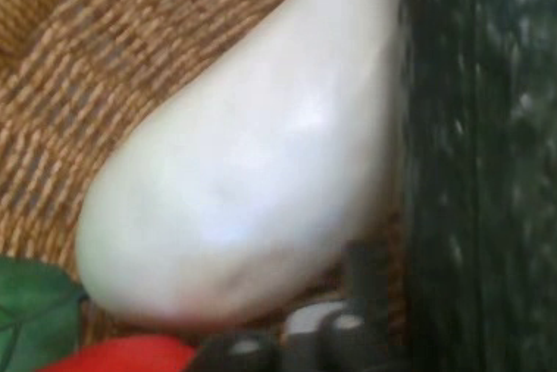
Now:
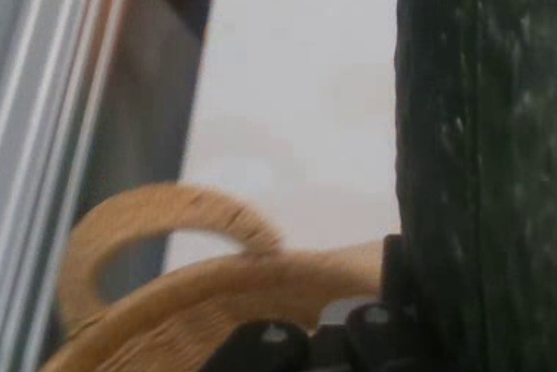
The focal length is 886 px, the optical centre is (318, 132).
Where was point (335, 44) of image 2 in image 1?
out of view
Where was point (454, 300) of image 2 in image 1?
moved
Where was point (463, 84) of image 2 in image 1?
moved
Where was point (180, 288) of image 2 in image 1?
out of view
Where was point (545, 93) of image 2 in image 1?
moved
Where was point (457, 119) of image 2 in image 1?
moved
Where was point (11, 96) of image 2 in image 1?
out of view
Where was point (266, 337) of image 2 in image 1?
on the gripper
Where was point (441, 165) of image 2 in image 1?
moved
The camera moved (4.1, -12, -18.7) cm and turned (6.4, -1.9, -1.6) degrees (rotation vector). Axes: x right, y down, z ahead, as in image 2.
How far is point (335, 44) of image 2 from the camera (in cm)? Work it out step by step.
Match in image 1: out of view, so can't triangulate
Depth by eye ≈ 55.4 cm
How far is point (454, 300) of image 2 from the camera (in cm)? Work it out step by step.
Match in image 1: it moved, so can't triangulate
Depth by eye ≈ 13.7 cm
